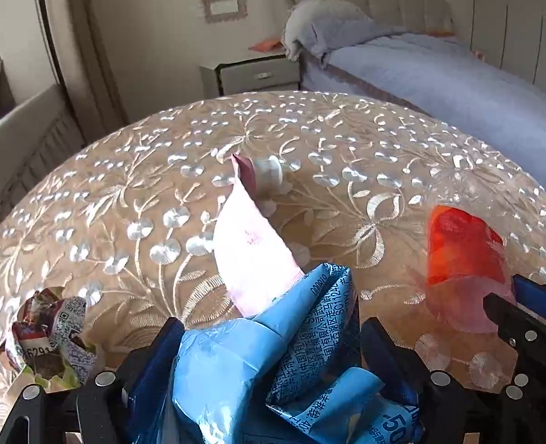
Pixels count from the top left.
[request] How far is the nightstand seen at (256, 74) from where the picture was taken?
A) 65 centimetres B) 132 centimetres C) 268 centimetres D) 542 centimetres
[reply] B
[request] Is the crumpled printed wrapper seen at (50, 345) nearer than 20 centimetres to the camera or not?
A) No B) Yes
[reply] B
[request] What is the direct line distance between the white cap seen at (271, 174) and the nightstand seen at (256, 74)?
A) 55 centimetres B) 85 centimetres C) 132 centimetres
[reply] C
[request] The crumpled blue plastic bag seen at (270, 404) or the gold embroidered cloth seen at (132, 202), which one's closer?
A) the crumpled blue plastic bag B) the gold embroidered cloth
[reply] A
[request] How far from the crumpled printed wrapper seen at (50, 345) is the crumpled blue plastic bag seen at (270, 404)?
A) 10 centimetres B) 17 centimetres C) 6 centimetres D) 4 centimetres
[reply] A
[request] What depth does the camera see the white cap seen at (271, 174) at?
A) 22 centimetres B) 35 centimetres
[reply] A
